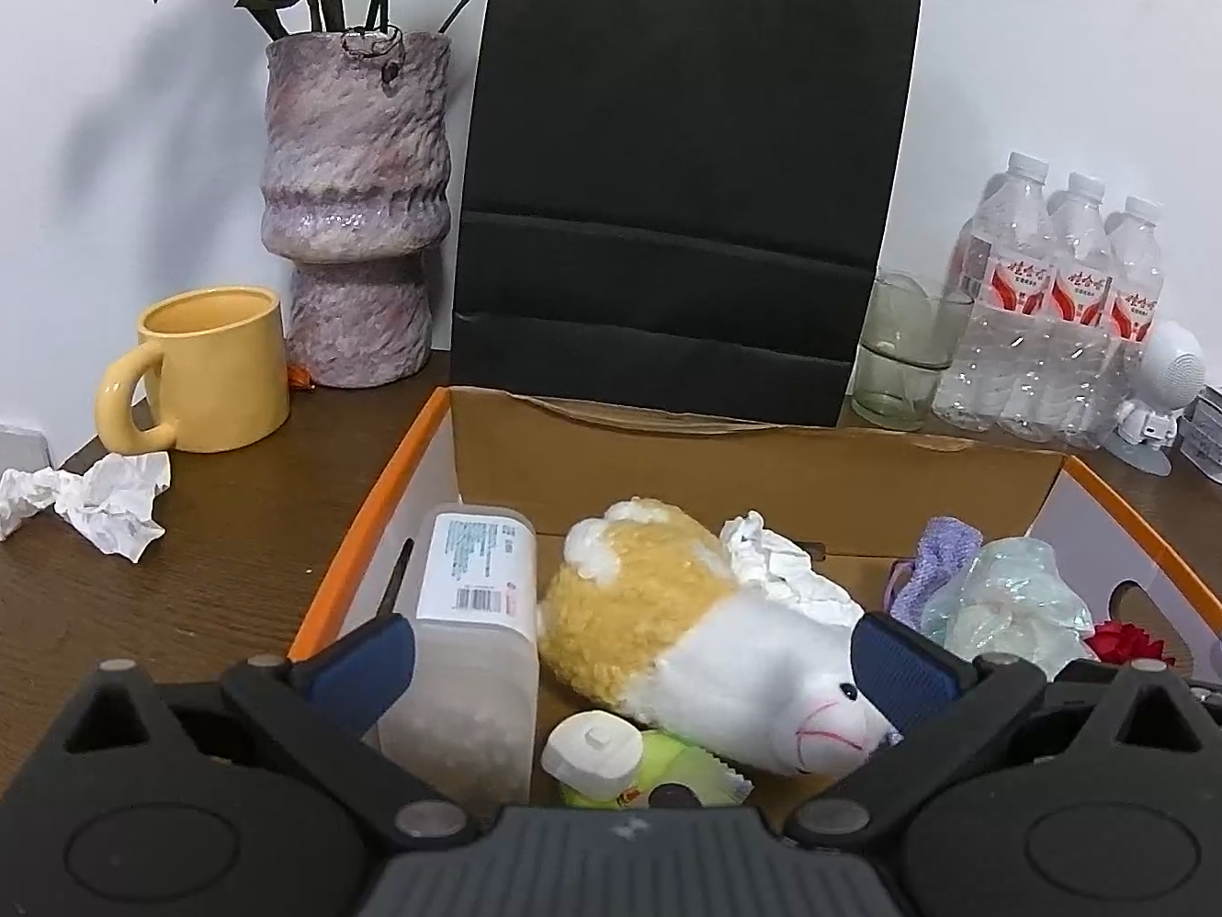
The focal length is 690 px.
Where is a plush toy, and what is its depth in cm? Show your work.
Location: (650, 623)
Opposite edges: (663, 729), (762, 592)
Size in the image = √((762 − 663)² + (729 − 592)²) = 169 px
Real size ≈ 5.1 cm
Depth = focal length × real size ÷ size in the image = 690 × 5.1 ÷ 169 = 20.8 cm
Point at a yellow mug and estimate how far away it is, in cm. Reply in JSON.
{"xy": [206, 358], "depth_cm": 32.7}
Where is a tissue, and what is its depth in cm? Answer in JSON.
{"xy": [109, 503], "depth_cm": 27.1}
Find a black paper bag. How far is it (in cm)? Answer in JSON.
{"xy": [685, 130], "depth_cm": 36.3}
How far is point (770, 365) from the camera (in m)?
0.423
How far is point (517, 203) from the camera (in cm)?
38.1
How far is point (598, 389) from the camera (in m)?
0.432
